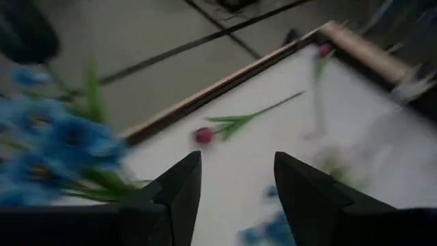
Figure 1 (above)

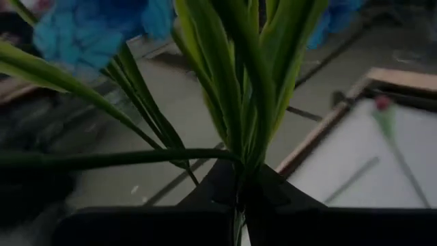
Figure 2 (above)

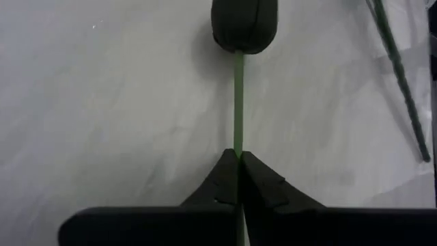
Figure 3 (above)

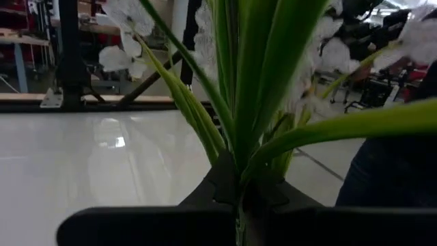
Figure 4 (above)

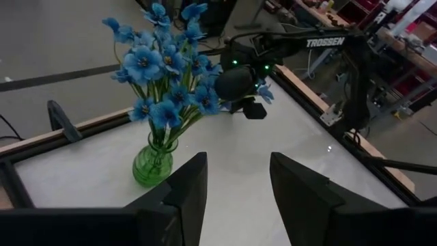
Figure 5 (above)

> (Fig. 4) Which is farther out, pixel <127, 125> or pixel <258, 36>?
Pixel <127, 125>.
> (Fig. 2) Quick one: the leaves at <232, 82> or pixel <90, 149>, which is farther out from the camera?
Pixel <90, 149>.
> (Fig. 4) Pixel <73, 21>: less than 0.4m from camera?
No.
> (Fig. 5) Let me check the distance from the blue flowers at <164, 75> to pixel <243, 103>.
0.38m.
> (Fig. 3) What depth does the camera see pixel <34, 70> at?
0.09m.
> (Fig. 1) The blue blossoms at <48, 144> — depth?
0.12m.
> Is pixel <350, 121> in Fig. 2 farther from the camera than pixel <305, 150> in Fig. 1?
Yes.
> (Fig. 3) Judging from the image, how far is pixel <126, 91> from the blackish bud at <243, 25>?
0.06m.
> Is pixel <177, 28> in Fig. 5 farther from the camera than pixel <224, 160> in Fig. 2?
Yes.
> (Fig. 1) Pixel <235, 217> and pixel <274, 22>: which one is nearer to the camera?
Pixel <235, 217>.
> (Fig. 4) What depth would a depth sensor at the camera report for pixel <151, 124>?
0.70m.
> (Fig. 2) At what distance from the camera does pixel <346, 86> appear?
2.21m.
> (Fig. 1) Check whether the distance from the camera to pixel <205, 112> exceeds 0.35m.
Yes.
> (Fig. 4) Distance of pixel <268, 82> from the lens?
0.08m.
